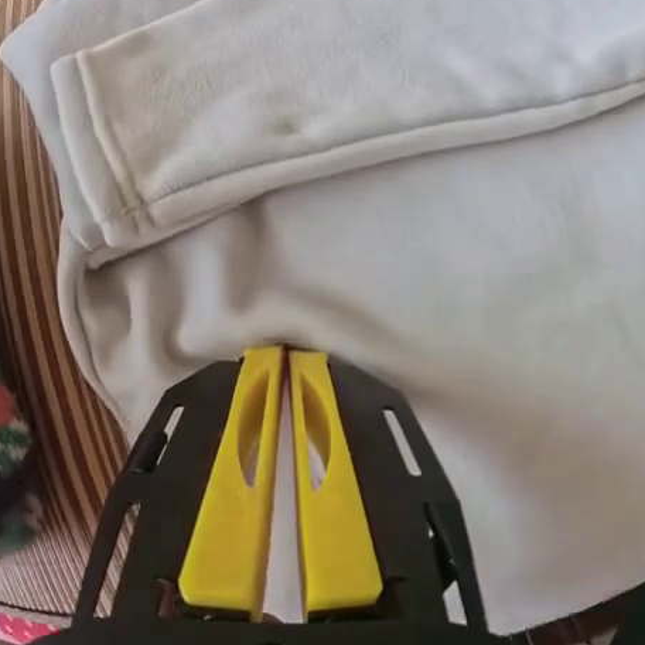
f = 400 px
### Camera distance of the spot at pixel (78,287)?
160 millimetres

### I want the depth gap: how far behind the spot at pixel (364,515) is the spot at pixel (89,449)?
115 millimetres

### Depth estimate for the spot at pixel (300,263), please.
168 millimetres

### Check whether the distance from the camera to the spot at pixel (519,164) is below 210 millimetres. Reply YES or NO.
YES

